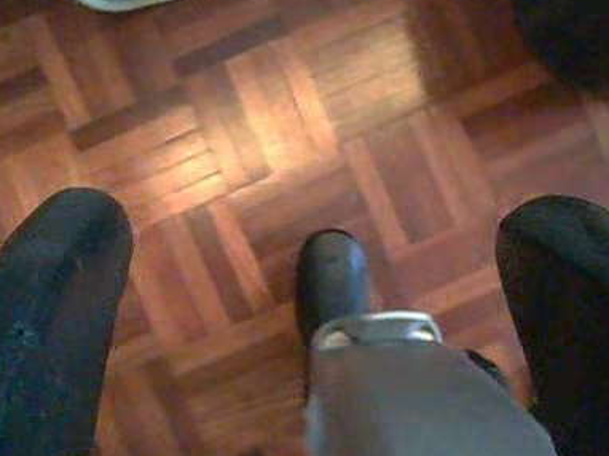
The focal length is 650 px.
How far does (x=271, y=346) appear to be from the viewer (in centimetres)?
64.8

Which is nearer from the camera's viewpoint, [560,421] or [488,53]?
[560,421]

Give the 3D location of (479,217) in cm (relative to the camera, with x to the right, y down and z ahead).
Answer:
(17.1, -1.1, 65.4)

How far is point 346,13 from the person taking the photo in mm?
630

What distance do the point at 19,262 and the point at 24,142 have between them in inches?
24.06

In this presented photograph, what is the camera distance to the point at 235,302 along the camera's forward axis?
0.645m

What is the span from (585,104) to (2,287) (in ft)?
2.216

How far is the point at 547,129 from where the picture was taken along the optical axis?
651 millimetres

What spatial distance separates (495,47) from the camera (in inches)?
25.28

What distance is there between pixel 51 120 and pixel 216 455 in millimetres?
368

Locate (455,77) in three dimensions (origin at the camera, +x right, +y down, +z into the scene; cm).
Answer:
(14.7, -14.9, 64.2)

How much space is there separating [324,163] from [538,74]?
0.231 metres

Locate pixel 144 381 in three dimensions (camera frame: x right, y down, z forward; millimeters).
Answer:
(-160, 152, 645)

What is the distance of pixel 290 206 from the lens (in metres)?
0.643

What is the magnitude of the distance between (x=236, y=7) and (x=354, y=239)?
0.839 feet

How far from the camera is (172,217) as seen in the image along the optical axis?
0.639 metres

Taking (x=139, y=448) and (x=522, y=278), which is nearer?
(x=522, y=278)

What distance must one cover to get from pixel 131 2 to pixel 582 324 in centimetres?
59.1

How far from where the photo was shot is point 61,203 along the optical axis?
90 mm

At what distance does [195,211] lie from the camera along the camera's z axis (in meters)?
0.639

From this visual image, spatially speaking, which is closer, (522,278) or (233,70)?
(522,278)
